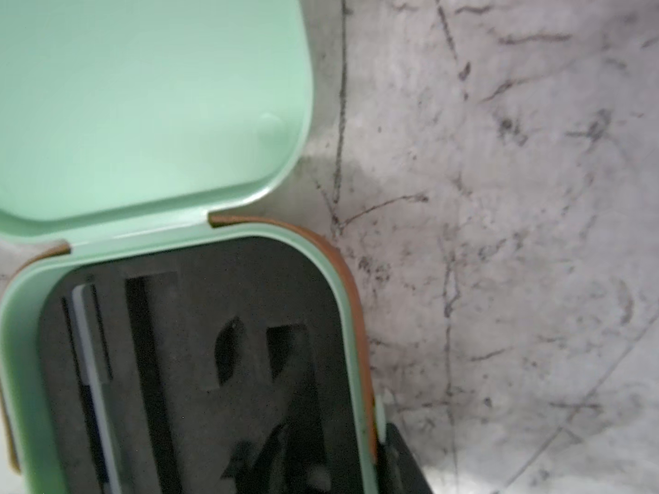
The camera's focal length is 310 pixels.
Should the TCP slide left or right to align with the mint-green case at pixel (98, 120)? left
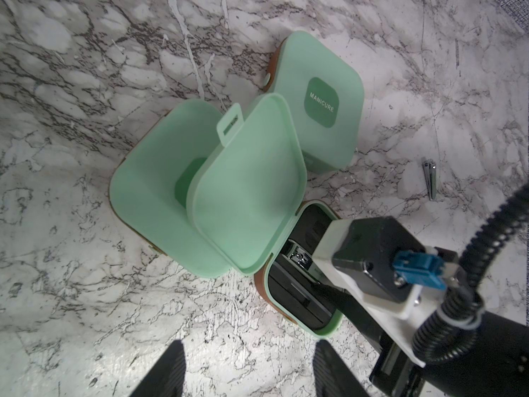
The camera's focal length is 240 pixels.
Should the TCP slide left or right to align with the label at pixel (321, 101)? right
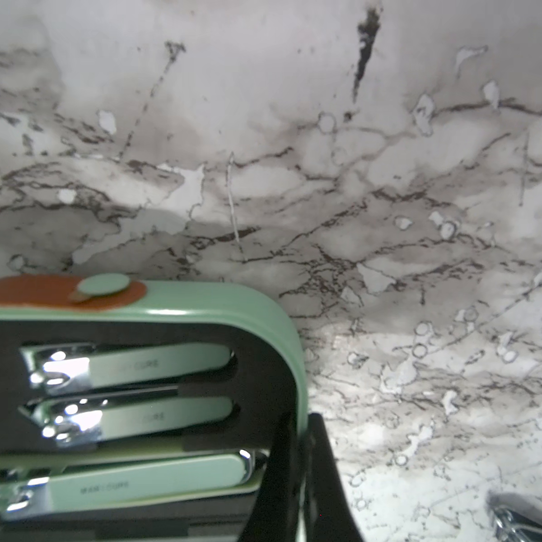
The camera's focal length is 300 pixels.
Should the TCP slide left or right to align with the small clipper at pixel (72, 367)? left
